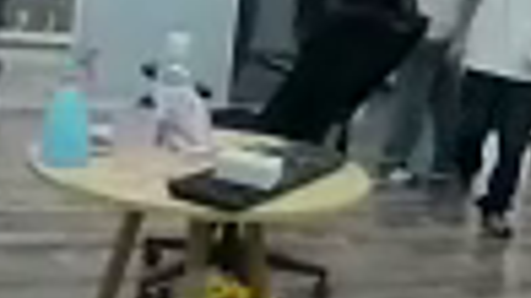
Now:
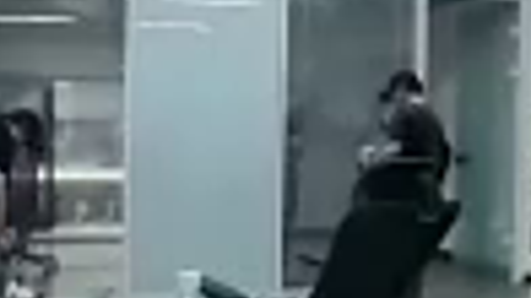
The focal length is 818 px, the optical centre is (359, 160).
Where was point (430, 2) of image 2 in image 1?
out of view
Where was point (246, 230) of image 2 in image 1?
[197, 43]
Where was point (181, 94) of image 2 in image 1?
out of view
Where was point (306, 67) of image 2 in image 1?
out of view
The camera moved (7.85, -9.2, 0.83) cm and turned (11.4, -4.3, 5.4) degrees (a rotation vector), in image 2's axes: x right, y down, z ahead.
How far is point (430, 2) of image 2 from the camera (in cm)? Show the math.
Same point in image 1: out of view, so can't triangulate
Depth by eye ≈ 609.6 cm
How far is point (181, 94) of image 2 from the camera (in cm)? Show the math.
Same point in image 1: out of view, so can't triangulate
Depth by eye ≈ 540.4 cm
